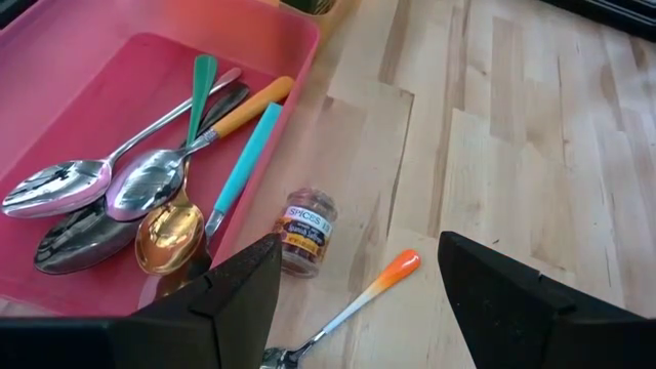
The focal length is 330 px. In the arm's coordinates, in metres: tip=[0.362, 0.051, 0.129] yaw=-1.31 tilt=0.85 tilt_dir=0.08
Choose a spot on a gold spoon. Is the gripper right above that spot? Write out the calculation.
Gold spoon: pixel (169, 234)
Spot straight below the gripper: (306, 307)
Error right in the image ≈ -0.094 m
Error up in the image ≈ 0.037 m
Image right, in the arm's axes = (cos(yaw), sin(yaw)) = (cos(-1.31), sin(-1.31)) = (0.258, -0.966)
Image up, in the arm's axes = (-sin(yaw), cos(yaw)) = (0.966, 0.258)
Move = error right · image right + error up · image up = -0.094 · (0.258, -0.966) + 0.037 · (0.966, 0.258) = (0.011, 0.100) m
Goal = tip + move = (0.362, 0.051) + (0.011, 0.100) = (0.373, 0.151) m
Distance to move = √(0.011² + 0.100²) = 0.101 m
Lined up (within 0.02 m)? 0.101 ≥ 0.02, so no
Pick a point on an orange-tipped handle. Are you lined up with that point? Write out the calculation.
Orange-tipped handle: pixel (274, 92)
Spot straight below the gripper: (306, 307)
Error right in the image ≈ -0.037 m
Error up in the image ≈ 0.183 m
Image right, in the arm's axes = (cos(yaw), sin(yaw)) = (cos(-1.31), sin(-1.31)) = (0.258, -0.966)
Image up, in the arm's axes = (-sin(yaw), cos(yaw)) = (0.966, 0.258)
Move = error right · image right + error up · image up = -0.037 · (0.258, -0.966) + 0.183 · (0.966, 0.258) = (0.167, 0.083) m
Goal = tip + move = (0.362, 0.051) + (0.167, 0.083) = (0.529, 0.134) m
Distance to move = √(0.167² + 0.083²) = 0.186 m
Lined up (within 0.02 m)? 0.186 ≥ 0.02, so no
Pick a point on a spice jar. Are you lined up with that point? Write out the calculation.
Spice jar: pixel (303, 224)
Spot straight below the gripper: (306, 307)
Error right in the image ≈ -0.008 m
Error up in the image ≈ 0.046 m
Image right, in the arm's axes = (cos(yaw), sin(yaw)) = (cos(-1.31), sin(-1.31)) = (0.258, -0.966)
Image up, in the arm's axes = (-sin(yaw), cos(yaw)) = (0.966, 0.258)
Move = error right · image right + error up · image up = -0.008 · (0.258, -0.966) + 0.046 · (0.966, 0.258) = (0.042, 0.020) m
Goal = tip + move = (0.362, 0.051) + (0.042, 0.020) = (0.404, 0.071) m
Distance to move = √(0.042² + 0.020²) = 0.047 m
Lined up (within 0.02 m)? 0.047 ≥ 0.02, so no
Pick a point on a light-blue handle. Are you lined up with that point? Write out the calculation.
Light-blue handle: pixel (256, 144)
Spot straight below the gripper: (306, 307)
Error right in the image ≈ -0.047 m
Error up in the image ≈ 0.123 m
Image right, in the arm's axes = (cos(yaw), sin(yaw)) = (cos(-1.31), sin(-1.31)) = (0.258, -0.966)
Image up, in the arm's axes = (-sin(yaw), cos(yaw)) = (0.966, 0.258)
Move = error right · image right + error up · image up = -0.047 · (0.258, -0.966) + 0.123 · (0.966, 0.258) = (0.107, 0.077) m
Goal = tip + move = (0.362, 0.051) + (0.107, 0.077) = (0.469, 0.128) m
Distance to move = √(0.107² + 0.077²) = 0.132 m
Lined up (within 0.02 m)? 0.132 ≥ 0.02, so no
